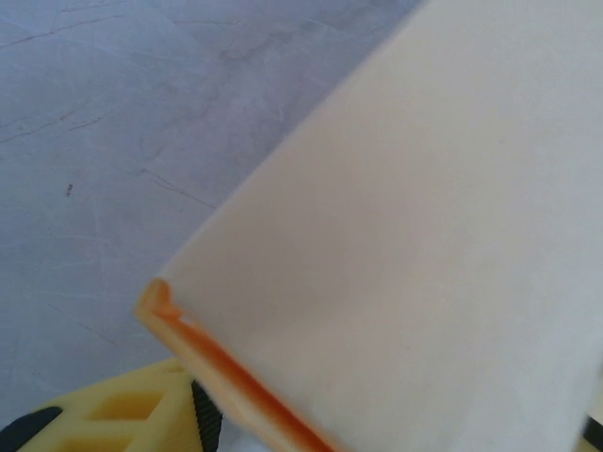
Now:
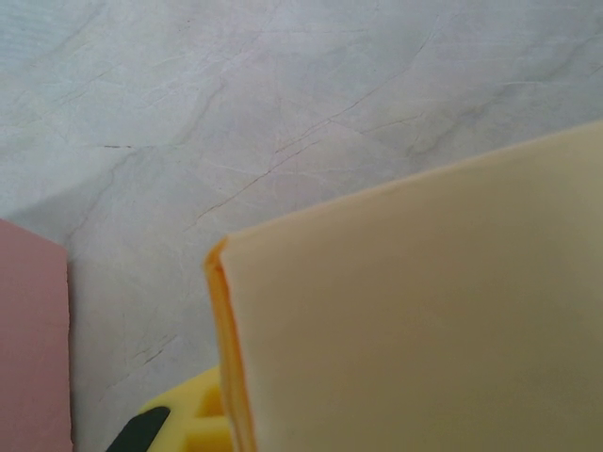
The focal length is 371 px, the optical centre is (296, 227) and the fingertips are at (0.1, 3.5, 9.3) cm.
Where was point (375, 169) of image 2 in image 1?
[188, 64]
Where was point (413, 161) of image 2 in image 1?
[226, 65]
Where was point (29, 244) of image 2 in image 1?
out of view
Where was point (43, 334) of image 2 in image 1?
out of view
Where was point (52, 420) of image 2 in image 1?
out of view
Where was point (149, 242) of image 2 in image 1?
out of view
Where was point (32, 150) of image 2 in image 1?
out of view
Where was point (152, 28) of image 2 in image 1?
out of view
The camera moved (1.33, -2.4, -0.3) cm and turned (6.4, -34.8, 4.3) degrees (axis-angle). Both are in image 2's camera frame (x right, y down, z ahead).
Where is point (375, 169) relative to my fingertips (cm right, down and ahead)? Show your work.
In image 1: (188, 64)
Lens distortion: small
With the camera's turn undone = (188, 64) rotated by (-6.4, 34.8, -4.3) degrees = (410, 111)
Parallax in y = 111 − 169 = -58 px
Pixels from centre = 111 − 227 = -116 px
Depth = (focal length × move down − pixels from centre × move ahead) ÷ parallax = (371 × (-2.4) − (-116) × (-0.3)) ÷ (-58) = (-890.4 − 34.8) ÷ (-58) = -925.2 ÷ (-58) = 16.0 cm
Right of the camera = (x − centre x) × depth ÷ focal length = (375 − 296) × 16.0 ÷ 371 = 3.4 cm
Down from the camera = (y − centre y) × depth ÷ focal length = (169 − 227) × 16.0 ÷ 371 = -2.5 cm
Offset = (right, down, depth) − fingertips = (3.4, -2.5, 16.0) − (0.1, 3.5, 9.3) = (3.3, -6.0, 6.7) cm
Is that point where the fingertips would close? no
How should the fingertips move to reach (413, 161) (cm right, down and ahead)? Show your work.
In image 1: (226, 65)
Lens distortion: small
With the camera's turn undone = (226, 65) rotated by (-6.4, 34.8, -4.3) degrees = (449, 101)
Parallax in y = 101 − 161 = -60 px
Pixels from centre = 101 − 227 = -126 px
Depth = (focal length × move down − pixels from centre × move ahead) ÷ parallax = (371 × (-2.4) − (-126) × (-0.3)) ÷ (-60) = (-890.4 − 37.8) ÷ (-60) = -928.2 ÷ (-60) = 15.5 cm
Right of the camera = (x − centre x) × depth ÷ focal length = (413 − 296) × 15.5 ÷ 371 = 4.9 cm
Down from the camera = (y − centre y) × depth ÷ focal length = (161 − 227) × 15.5 ÷ 371 = -2.8 cm
Offset = (right, down, depth) − fingertips = (4.9, -2.8, 15.5) − (0.1, 3.5, 9.3) = (4.8, -6.3, 6.2) cm
Is that point where the fingertips would close? no
